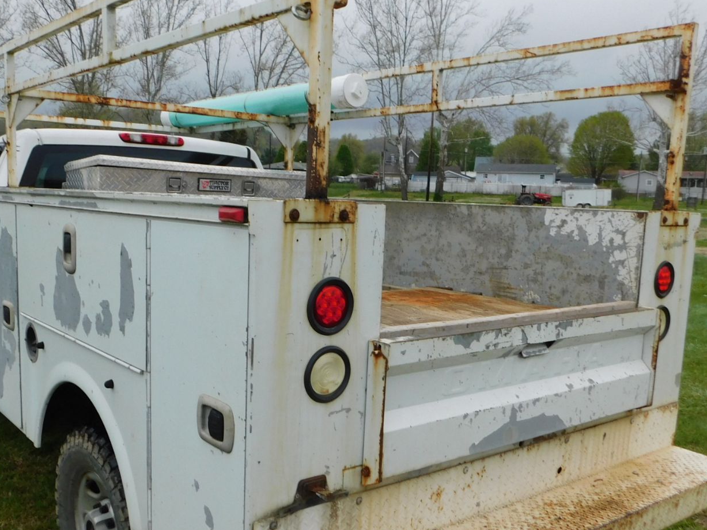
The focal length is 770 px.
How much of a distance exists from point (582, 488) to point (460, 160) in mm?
49438

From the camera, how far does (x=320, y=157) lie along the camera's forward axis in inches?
77.5

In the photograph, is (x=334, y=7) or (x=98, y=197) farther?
(x=98, y=197)

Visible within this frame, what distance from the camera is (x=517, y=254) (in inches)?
144

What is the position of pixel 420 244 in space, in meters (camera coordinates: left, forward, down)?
(-0.35, 4.12, -0.11)

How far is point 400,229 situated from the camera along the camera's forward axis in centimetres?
419

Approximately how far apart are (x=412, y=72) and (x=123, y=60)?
1.56 metres

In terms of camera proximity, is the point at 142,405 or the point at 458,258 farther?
the point at 458,258

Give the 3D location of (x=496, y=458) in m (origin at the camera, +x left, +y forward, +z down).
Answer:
(-0.46, 2.46, 0.63)

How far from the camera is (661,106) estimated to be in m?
3.06

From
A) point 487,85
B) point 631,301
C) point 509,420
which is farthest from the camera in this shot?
point 487,85

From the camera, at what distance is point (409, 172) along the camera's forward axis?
26237 mm

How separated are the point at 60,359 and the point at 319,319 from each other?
133 cm

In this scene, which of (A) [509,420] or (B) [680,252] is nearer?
(A) [509,420]

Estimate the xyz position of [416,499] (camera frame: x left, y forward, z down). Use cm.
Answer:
(-19, 225, 70)

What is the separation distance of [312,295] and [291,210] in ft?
0.73

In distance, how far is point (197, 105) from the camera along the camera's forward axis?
4.62 metres

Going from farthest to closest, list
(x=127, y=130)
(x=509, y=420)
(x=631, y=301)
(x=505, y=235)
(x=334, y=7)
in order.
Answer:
(x=127, y=130) > (x=505, y=235) > (x=631, y=301) > (x=509, y=420) > (x=334, y=7)

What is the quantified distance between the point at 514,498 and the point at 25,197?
7.24ft

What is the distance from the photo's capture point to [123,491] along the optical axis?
2.47m

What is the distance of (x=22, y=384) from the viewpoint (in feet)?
10.4

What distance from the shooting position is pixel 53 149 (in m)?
4.07

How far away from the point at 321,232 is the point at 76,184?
1877 mm
